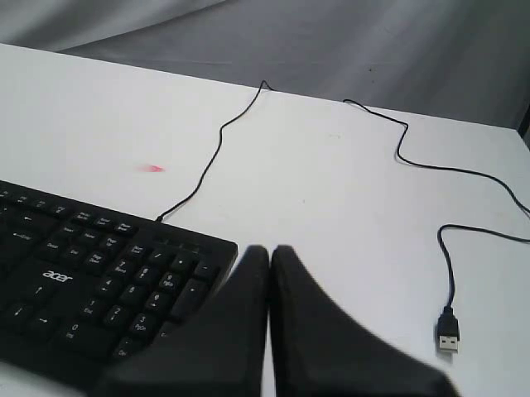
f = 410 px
**How far must the end effector move forward until its tips are level with the loose USB plug @ 448,329? Reply in plain English.**
15.3 centimetres from the fingertips.

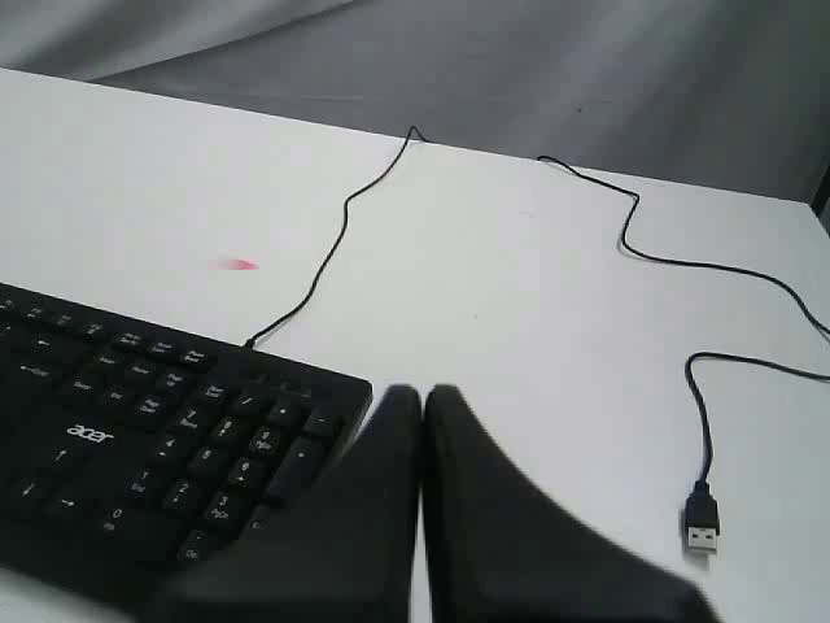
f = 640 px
**How far must the end effector move forward until its tips are level with the USB plug @ 700,526? Reply in plain English.**
15.0 centimetres from the fingertips.

